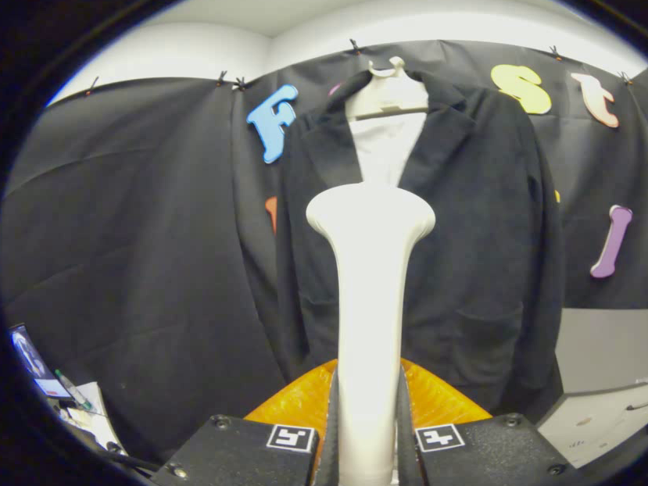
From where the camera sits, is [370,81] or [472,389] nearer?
[472,389]

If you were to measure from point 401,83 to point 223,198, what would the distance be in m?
0.829

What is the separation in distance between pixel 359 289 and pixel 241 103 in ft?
3.952

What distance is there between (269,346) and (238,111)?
1225mm

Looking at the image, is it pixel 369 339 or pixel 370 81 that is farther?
pixel 370 81

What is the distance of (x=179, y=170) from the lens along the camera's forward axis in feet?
2.571

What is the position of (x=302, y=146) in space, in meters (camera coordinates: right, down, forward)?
(-0.040, -0.176, 0.374)

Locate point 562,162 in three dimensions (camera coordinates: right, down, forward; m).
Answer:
(0.673, -0.306, 0.446)

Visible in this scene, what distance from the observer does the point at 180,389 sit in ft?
2.209

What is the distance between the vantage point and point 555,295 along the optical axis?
22.5 centimetres

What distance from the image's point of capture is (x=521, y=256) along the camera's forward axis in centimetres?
23.9

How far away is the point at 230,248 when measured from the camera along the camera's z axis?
0.971 metres

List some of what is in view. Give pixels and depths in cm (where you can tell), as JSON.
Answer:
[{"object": "grey cabinet", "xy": [627, 366]}, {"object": "white shirt", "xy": [385, 148], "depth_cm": 32.3}, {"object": "pale hanger", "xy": [387, 94]}, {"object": "jacket", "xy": [482, 234], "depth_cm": 26.1}, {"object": "garment steamer", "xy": [369, 289], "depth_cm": 12.9}, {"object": "small screen", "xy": [30, 359]}]

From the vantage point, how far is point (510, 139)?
23.3 centimetres

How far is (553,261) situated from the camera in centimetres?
23.3

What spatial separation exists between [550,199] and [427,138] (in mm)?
192

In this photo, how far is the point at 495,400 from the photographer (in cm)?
25.3

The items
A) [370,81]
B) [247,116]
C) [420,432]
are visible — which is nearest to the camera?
[420,432]
